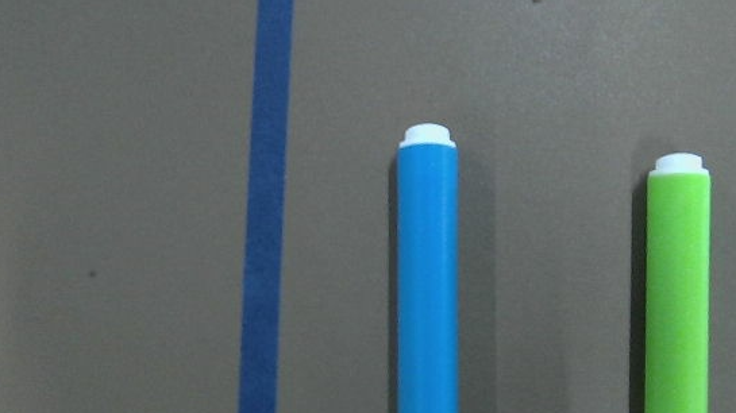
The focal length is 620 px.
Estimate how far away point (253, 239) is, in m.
0.170
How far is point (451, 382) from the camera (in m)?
0.157
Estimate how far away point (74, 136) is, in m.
0.172
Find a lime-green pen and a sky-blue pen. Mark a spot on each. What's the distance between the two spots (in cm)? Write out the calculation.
Lime-green pen: pixel (678, 350), depth ≈ 15.7 cm
Sky-blue pen: pixel (428, 336), depth ≈ 15.6 cm
Difference in the image plane ≈ 6.3 cm
Depth difference = 15.7 - 15.6 = 0.1 cm
Distance = √(difference in the image plane² + depth difference²) = √(6.3² + 0.1²) = 6.3 cm
